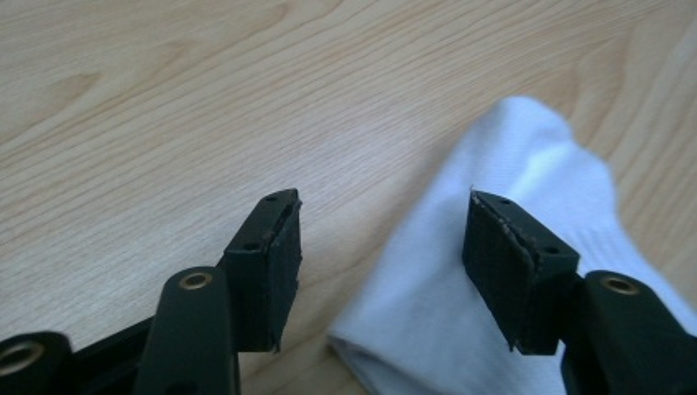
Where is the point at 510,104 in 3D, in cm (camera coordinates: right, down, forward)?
(5.1, -3.0, 11.2)

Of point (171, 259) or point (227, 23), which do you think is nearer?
point (171, 259)

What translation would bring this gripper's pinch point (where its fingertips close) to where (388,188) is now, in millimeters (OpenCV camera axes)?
(5, -11, 17)

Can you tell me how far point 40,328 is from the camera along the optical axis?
3.83 inches

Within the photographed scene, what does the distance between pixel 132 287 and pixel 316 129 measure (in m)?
0.080

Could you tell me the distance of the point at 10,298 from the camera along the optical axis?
9.9 cm

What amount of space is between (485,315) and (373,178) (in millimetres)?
61

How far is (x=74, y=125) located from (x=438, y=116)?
0.135 m

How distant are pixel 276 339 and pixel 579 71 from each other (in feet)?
0.605

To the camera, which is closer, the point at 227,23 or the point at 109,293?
the point at 109,293

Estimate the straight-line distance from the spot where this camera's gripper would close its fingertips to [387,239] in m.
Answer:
0.012

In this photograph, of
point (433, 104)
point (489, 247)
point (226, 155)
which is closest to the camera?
point (489, 247)

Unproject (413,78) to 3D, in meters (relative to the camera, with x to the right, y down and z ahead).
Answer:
(0.028, -0.052, 0.155)

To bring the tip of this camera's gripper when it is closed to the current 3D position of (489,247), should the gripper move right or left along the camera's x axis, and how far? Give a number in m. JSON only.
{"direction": "right", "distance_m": 0.023}

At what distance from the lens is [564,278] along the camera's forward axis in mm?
66

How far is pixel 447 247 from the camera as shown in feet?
0.318

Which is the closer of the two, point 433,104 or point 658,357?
point 658,357

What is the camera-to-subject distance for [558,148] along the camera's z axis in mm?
114

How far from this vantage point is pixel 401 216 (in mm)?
127

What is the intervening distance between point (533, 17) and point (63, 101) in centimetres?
21.5

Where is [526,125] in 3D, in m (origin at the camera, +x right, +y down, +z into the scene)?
(0.055, -0.022, 0.109)

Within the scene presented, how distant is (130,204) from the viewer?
0.377 feet

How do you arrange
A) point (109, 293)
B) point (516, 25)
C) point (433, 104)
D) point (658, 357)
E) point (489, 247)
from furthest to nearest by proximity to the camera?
point (516, 25) → point (433, 104) → point (109, 293) → point (489, 247) → point (658, 357)

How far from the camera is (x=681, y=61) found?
0.611 ft

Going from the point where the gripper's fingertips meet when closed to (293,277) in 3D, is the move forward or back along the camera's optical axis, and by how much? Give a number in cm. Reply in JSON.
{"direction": "back", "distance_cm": 2.6}

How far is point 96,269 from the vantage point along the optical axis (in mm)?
105
